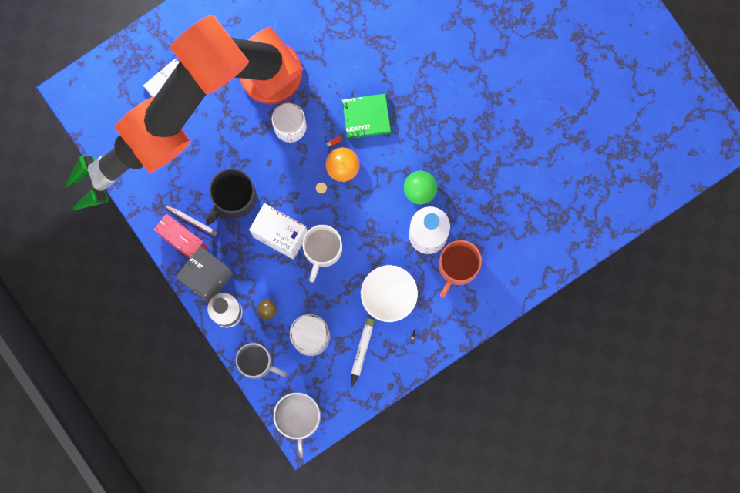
viewer distance to the spot at <716, 404> = 5.6 m
the box at <366, 115> depth (from camera) = 5.0 m
the spot at <61, 98> depth estimate = 5.1 m
the mug at <255, 361> distance from the box at <366, 115> = 0.5 m
depth to the ball at <267, 309> = 5.0 m
the mug at <255, 361> depth (from camera) = 5.0 m
